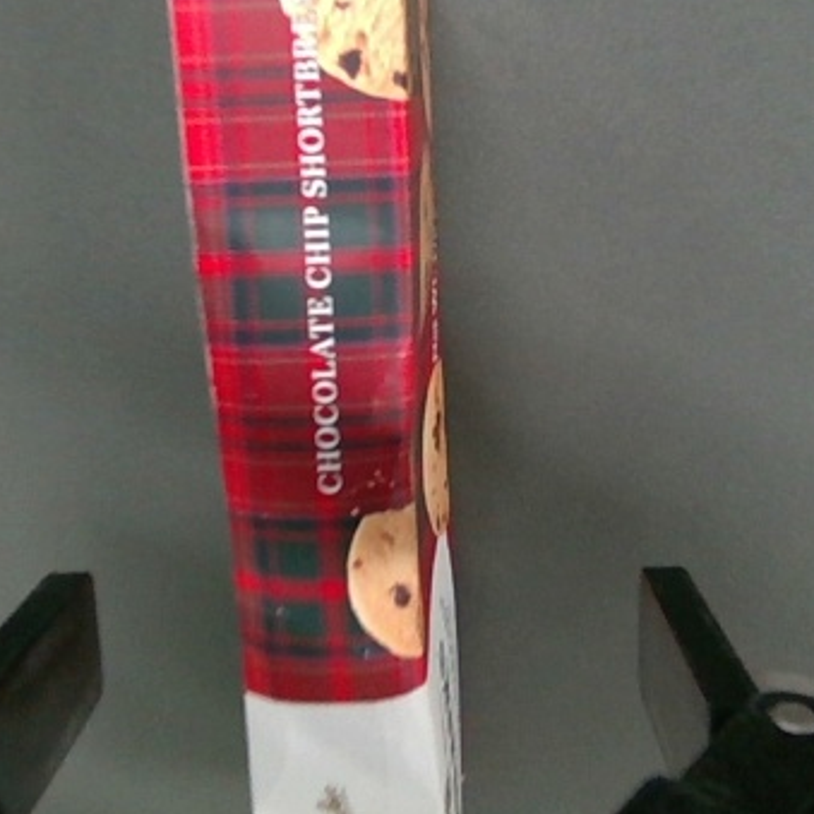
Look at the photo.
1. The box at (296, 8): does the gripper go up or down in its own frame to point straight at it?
Up.
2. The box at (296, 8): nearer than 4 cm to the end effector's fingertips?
No.
